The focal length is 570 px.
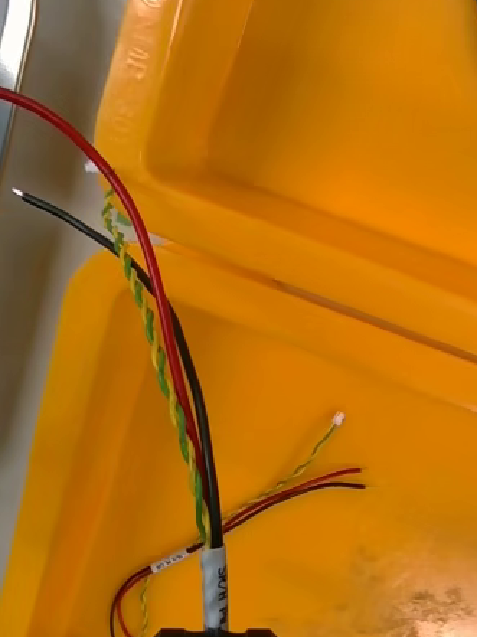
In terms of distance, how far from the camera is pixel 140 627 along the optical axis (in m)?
0.296

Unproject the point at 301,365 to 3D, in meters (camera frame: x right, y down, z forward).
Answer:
(0.027, 0.021, 0.248)

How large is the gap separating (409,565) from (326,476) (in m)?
0.061

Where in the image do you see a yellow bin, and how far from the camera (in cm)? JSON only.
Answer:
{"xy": [362, 601], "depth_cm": 27.2}

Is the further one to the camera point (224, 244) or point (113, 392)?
point (113, 392)

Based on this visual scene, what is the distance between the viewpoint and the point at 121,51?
0.544ft

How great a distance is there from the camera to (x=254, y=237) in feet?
0.568

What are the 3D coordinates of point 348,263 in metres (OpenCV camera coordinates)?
(0.032, -0.016, 0.172)

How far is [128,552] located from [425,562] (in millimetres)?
148

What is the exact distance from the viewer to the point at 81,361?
0.626ft

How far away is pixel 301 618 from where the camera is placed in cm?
27.9

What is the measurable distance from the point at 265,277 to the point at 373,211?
0.073 meters

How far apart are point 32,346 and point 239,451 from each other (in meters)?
0.111

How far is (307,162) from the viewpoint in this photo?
22.8cm

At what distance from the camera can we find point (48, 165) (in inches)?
9.69

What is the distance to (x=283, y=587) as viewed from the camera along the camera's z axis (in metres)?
0.276

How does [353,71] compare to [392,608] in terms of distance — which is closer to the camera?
[353,71]

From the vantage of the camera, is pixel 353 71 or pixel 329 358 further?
pixel 353 71
